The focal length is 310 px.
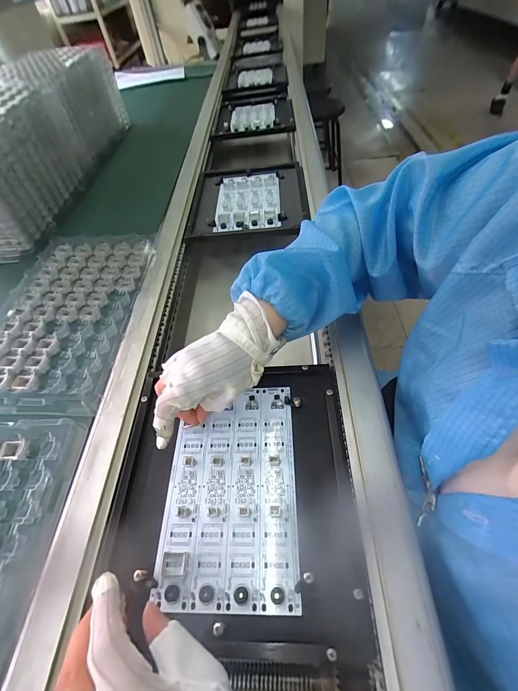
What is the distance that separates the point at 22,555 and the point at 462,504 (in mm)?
385

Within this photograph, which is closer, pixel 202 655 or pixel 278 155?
pixel 202 655

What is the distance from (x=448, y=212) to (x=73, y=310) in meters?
0.486

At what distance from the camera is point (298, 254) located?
0.305 m

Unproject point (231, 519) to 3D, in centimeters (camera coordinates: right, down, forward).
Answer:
(-2.7, 16.8, 29.9)

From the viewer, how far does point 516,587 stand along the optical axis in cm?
19.8

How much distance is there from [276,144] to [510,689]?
1347 mm

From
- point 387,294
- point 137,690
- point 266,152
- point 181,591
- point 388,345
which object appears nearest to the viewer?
point 137,690

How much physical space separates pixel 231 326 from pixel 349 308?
0.125m

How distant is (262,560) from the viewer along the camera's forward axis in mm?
278

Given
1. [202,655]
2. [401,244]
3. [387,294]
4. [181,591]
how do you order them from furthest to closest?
[387,294] → [401,244] → [181,591] → [202,655]

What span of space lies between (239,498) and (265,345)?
15.5cm

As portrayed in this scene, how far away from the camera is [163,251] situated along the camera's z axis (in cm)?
54.2

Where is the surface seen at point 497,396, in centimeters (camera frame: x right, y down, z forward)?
(16.6, 3.6, 21.7)

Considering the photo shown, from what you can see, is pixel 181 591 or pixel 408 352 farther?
pixel 408 352

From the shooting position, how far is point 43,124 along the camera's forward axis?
0.616 m

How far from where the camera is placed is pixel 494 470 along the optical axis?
0.231 meters

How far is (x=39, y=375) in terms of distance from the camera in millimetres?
393

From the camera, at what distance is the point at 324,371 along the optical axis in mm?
382

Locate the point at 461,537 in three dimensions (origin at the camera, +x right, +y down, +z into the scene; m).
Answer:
(0.157, 0.148, 0.241)

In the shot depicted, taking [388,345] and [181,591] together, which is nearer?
[181,591]

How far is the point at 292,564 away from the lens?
0.274 metres

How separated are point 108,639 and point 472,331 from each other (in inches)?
12.94
